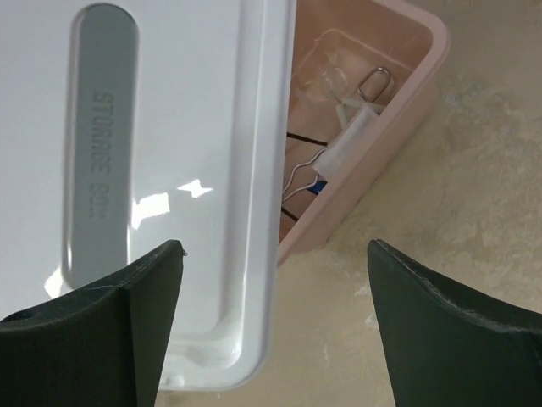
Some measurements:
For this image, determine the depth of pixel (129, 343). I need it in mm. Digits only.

96

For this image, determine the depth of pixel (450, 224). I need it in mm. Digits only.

419

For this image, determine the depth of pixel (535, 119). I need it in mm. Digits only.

393

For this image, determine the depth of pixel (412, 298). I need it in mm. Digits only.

99

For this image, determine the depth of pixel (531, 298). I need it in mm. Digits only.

369

